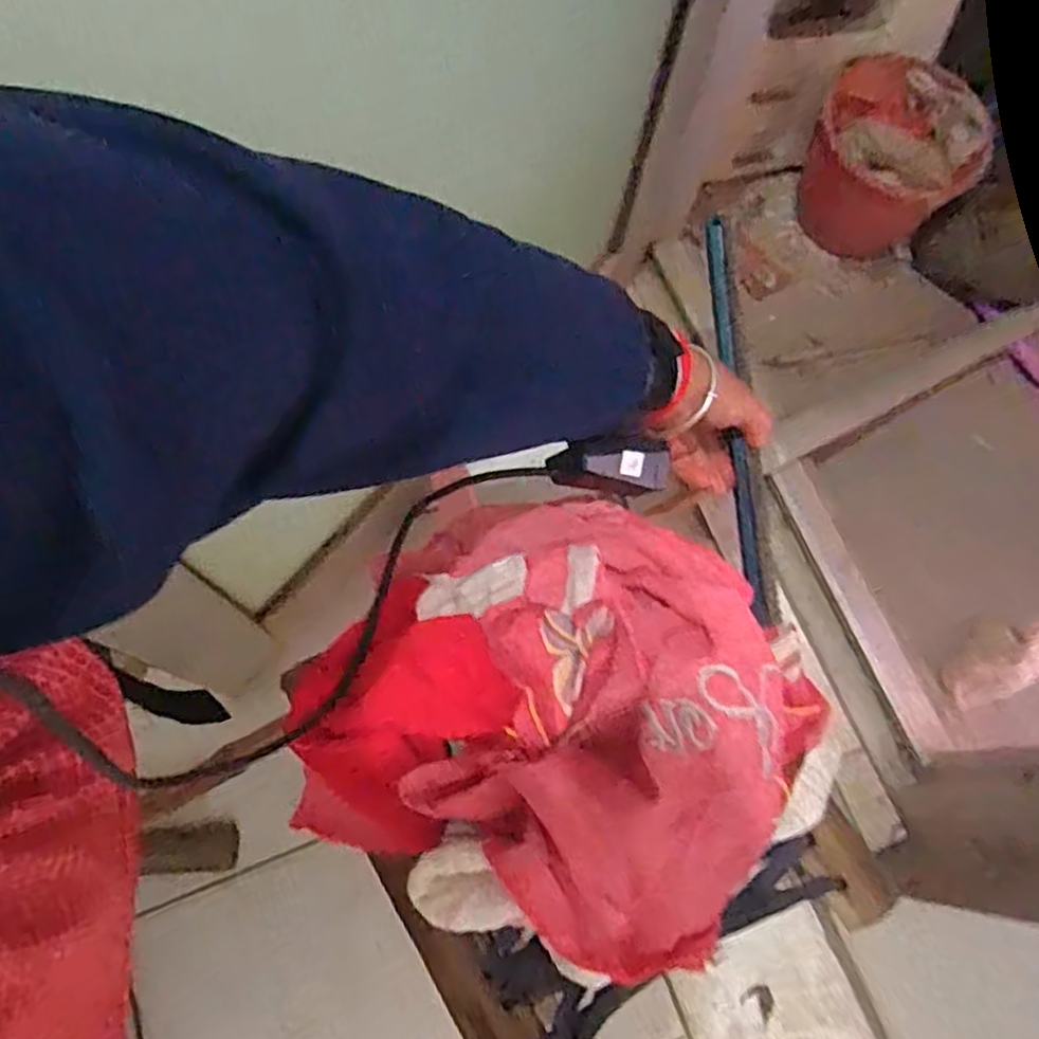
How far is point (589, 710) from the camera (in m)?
0.326
